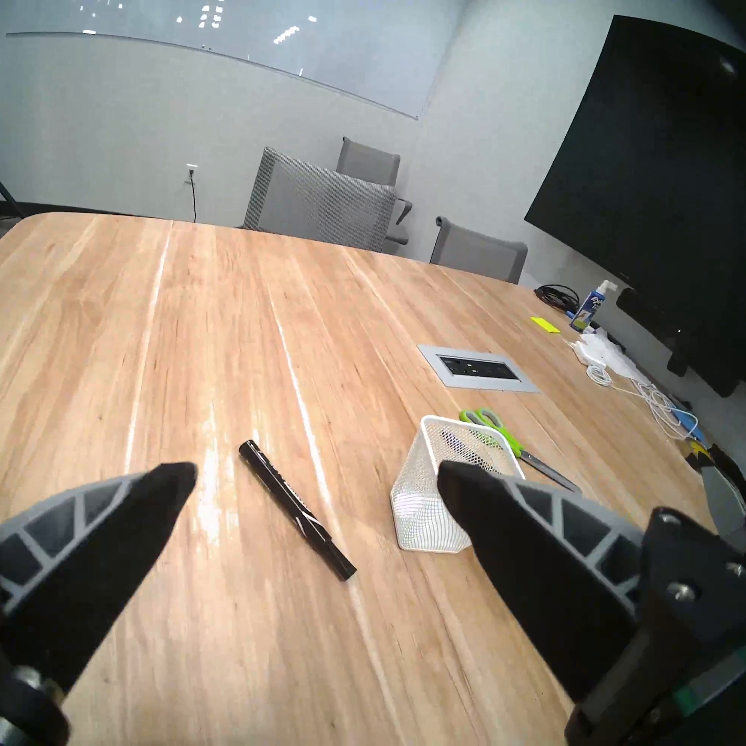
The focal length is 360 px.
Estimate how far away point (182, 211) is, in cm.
242.6
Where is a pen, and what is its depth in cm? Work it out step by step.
Pixel: (311, 529)
Endpoints: (243, 443), (350, 577)
Apparent span = sqrt((350 - 243)**2 + (577 - 443)**2) = 171 px
True span ~ 16.3 cm
Depth = focal length * true span / apparent span = 360 * 16.3 / 171 = 34.3 cm
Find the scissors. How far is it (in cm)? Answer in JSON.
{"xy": [528, 457], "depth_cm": 51.3}
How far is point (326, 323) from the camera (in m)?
0.66
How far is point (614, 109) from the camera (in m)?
1.02
